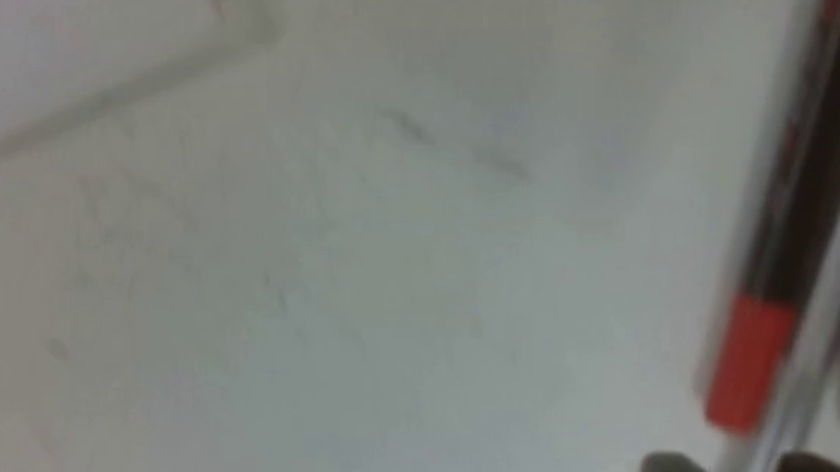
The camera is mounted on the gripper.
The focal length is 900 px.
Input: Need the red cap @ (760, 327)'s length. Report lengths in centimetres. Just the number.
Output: 2.6
